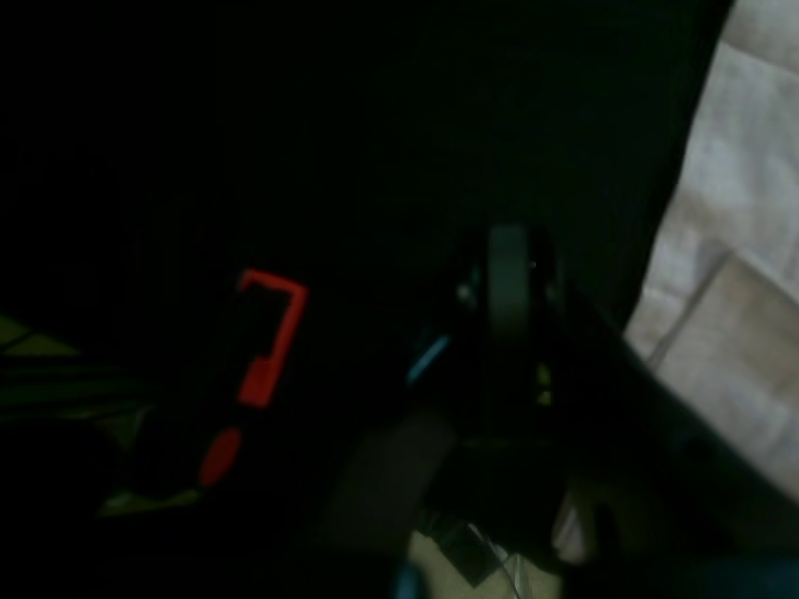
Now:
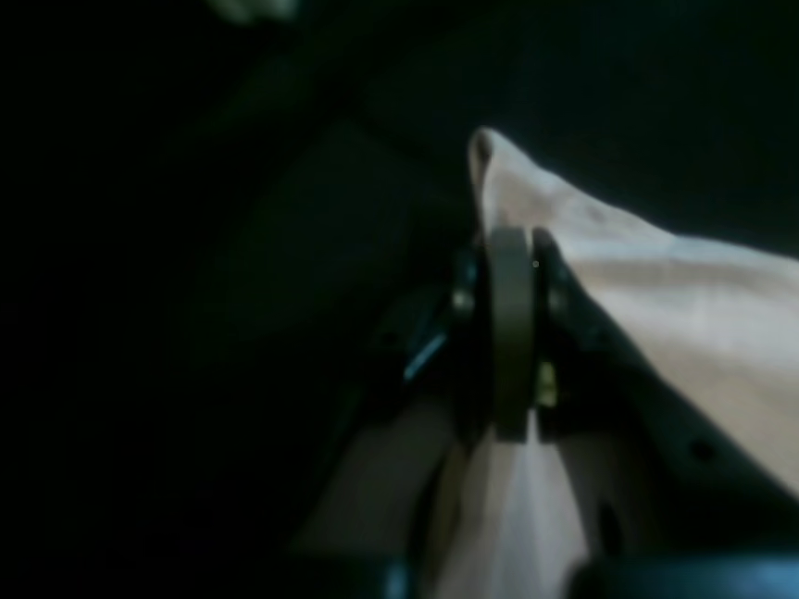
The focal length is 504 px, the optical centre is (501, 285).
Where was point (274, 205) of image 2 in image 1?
out of view
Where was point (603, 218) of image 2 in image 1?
out of view
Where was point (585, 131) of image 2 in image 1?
out of view
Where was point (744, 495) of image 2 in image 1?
on the gripper
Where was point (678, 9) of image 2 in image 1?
out of view
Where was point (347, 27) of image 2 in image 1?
out of view
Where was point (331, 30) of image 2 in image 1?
out of view
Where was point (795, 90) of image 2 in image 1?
out of view
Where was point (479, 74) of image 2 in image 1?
out of view
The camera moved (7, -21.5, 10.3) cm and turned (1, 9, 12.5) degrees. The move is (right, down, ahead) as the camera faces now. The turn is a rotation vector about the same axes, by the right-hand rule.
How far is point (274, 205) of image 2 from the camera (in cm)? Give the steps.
Match in image 1: out of view, so can't triangulate
Estimated depth ≈ 15.7 cm
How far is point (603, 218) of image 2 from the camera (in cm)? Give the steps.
Match in image 1: out of view, so can't triangulate
Estimated depth ≈ 15.6 cm
